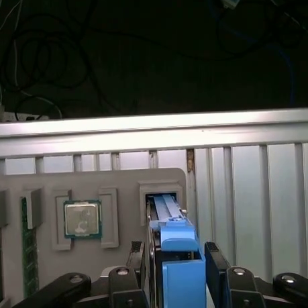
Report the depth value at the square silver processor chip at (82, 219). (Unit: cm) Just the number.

26.0

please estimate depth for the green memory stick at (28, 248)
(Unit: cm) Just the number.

25.2

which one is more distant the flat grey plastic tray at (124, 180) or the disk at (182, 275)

flat grey plastic tray

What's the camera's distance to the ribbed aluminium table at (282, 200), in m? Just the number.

0.291

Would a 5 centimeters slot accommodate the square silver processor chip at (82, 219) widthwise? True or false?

true

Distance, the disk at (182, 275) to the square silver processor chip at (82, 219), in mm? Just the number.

164

